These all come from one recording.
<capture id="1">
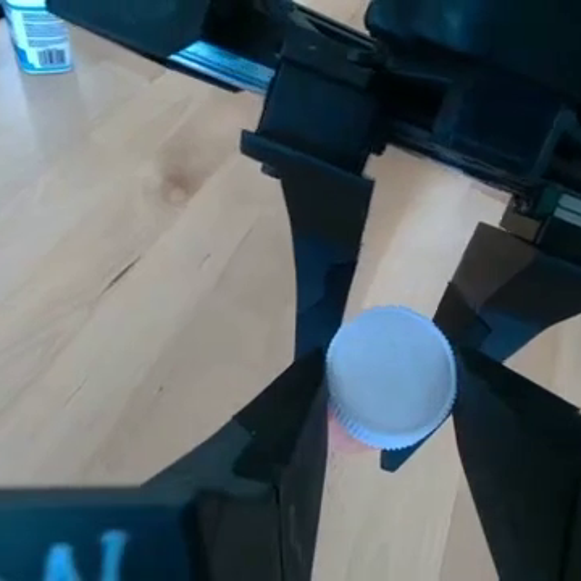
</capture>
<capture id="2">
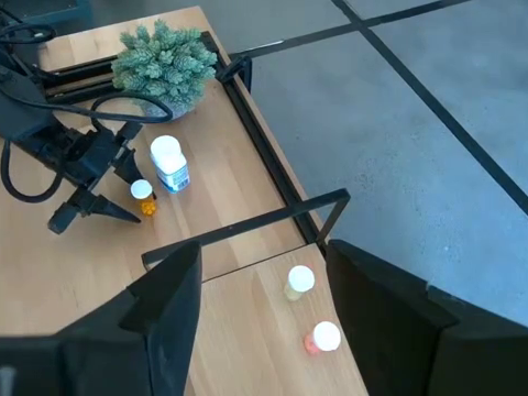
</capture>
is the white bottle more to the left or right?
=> left
